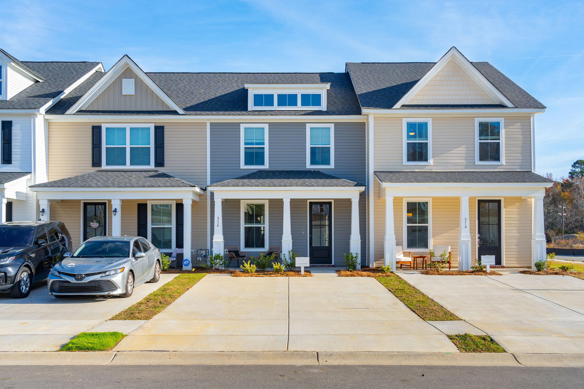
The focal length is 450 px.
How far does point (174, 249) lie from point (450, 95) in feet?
39.7

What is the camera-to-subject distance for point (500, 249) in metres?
17.0

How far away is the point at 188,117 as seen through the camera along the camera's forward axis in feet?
56.5

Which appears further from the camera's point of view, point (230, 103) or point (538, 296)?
point (230, 103)

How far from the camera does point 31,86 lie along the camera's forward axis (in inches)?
723

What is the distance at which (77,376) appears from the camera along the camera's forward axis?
6051mm

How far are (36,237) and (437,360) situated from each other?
10.5 metres

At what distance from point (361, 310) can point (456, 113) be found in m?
10.1

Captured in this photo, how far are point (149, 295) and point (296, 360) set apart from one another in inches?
225

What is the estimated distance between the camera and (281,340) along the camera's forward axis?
299 inches

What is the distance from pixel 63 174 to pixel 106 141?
2084 mm

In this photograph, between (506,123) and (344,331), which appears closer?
(344,331)

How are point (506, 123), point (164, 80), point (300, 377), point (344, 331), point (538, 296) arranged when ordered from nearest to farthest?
point (300, 377) < point (344, 331) < point (538, 296) < point (506, 123) < point (164, 80)

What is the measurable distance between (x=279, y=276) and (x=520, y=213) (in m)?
9.62

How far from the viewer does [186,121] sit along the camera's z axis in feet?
57.3

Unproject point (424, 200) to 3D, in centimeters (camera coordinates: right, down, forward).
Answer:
(503, 23, 1705)

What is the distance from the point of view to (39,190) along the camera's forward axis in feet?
51.2

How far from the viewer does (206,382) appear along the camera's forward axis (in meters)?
5.80

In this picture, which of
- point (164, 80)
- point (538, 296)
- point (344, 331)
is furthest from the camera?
point (164, 80)

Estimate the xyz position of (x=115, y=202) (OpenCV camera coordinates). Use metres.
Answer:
(-6.26, 0.30, 15.84)

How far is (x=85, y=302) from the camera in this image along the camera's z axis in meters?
10.4

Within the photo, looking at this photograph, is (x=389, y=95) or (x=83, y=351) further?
(x=389, y=95)

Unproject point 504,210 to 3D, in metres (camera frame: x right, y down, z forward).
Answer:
(8.07, 0.60, 17.05)
